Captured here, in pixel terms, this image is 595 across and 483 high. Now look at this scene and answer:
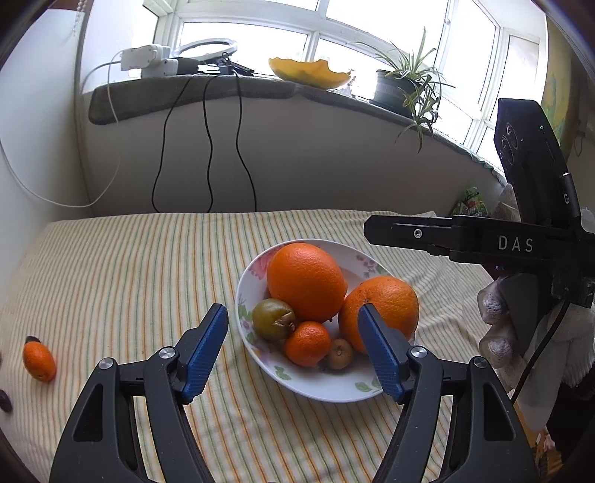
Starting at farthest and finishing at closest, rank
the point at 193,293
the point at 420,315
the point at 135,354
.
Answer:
1. the point at 420,315
2. the point at 193,293
3. the point at 135,354

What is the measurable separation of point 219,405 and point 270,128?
0.445 meters

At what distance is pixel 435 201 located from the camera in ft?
2.270

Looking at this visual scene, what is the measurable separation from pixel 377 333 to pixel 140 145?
47.3 cm

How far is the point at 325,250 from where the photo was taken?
0.870 feet

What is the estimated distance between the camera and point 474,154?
612 mm

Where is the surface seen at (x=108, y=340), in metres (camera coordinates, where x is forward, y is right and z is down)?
(0.147, -0.172, 0.087)

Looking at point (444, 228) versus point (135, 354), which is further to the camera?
point (135, 354)

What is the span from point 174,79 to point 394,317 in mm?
479

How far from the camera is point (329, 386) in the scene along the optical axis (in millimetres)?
151

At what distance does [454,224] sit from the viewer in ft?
0.266

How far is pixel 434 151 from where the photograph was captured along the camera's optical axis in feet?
1.793

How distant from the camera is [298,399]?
156 millimetres

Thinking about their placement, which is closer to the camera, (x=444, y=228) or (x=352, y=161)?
(x=444, y=228)

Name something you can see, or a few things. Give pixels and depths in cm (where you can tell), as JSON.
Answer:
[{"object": "loose kumquat", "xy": [39, 362]}, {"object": "green-brown fruit", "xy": [273, 319], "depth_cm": 16.2}, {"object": "small mandarin", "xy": [308, 343], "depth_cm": 15.7}, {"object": "little brown fruit", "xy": [339, 353], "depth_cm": 17.1}]

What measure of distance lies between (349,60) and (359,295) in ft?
4.334

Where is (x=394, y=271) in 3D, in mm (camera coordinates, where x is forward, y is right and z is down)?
(306, 145, 35)

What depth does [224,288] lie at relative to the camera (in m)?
0.229
